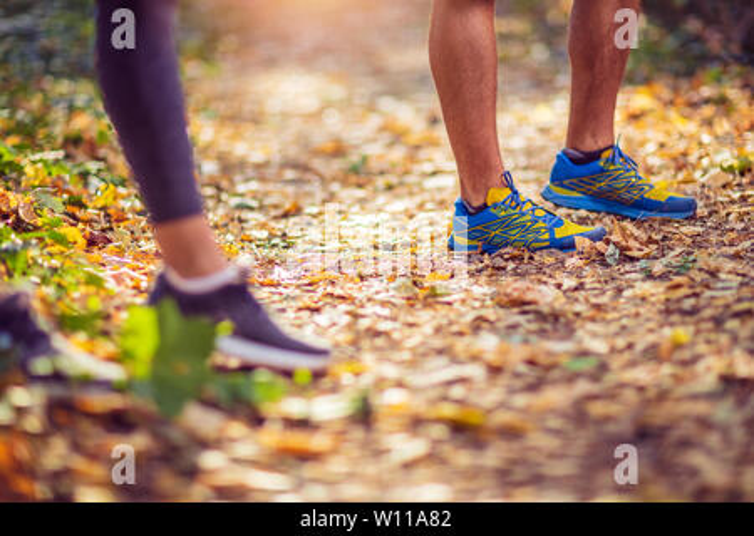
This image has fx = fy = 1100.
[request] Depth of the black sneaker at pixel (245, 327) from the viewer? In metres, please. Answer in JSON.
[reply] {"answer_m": 1.549}
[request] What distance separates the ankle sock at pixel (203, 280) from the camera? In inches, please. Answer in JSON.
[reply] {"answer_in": 60.3}
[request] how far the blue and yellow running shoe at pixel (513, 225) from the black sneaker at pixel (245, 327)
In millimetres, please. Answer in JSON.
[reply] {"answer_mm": 651}
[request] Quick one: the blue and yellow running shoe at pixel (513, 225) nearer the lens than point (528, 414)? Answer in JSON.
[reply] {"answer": false}
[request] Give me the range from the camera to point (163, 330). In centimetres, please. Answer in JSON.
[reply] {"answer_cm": 141.3}
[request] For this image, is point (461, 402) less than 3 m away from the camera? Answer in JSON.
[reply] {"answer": true}
